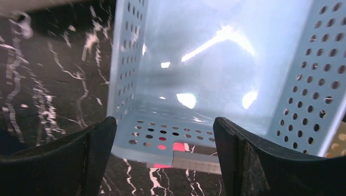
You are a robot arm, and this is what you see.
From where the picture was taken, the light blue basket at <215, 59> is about 9.1 in away.
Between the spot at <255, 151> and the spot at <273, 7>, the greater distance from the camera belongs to the spot at <273, 7>.
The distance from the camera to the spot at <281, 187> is 2.4 in.
